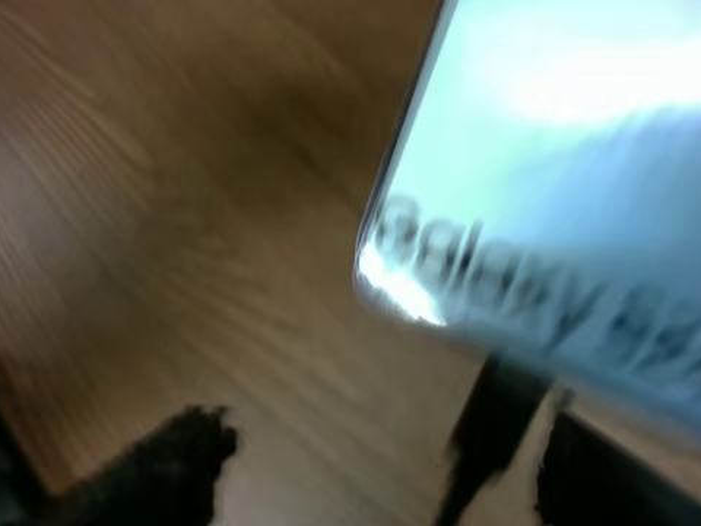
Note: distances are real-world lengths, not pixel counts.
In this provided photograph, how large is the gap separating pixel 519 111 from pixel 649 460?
0.264 meters

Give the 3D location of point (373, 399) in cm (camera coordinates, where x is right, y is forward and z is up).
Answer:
(1.5, 30.4, -8.7)

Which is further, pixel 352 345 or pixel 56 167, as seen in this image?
pixel 56 167

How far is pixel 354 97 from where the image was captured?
362 mm

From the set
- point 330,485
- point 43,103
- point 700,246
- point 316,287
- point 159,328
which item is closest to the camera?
point 700,246

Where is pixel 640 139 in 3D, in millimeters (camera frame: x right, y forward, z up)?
(50, 77, 21)

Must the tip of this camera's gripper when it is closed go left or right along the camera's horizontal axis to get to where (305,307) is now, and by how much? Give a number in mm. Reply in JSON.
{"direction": "left", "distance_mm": 37}

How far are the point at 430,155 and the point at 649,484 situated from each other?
65 mm

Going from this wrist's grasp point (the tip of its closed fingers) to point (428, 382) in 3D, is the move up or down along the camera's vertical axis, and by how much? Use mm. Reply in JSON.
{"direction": "down", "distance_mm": 41}

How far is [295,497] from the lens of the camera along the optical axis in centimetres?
30.1

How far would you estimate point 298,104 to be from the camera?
373 millimetres

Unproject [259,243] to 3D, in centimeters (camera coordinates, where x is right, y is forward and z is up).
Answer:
(-6.5, 35.1, 1.4)

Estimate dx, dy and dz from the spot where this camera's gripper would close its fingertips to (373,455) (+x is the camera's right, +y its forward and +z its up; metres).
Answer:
(0.007, 0.201, -0.085)

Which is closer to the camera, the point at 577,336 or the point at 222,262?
the point at 577,336

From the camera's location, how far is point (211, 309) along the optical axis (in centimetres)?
34.7

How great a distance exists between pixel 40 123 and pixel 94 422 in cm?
26.4

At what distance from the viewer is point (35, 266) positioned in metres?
0.394

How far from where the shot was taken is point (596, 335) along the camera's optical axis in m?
0.080

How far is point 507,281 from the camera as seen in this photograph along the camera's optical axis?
8.6 cm

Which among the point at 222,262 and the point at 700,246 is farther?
the point at 222,262

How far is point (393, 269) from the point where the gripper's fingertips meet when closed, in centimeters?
3.3

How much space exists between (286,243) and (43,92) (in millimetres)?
282

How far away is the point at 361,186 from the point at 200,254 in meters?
0.129

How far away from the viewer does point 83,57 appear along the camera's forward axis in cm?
43.9

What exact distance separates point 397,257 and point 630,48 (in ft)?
0.183

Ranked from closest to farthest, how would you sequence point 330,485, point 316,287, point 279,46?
point 330,485
point 316,287
point 279,46

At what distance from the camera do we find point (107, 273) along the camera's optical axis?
375 millimetres
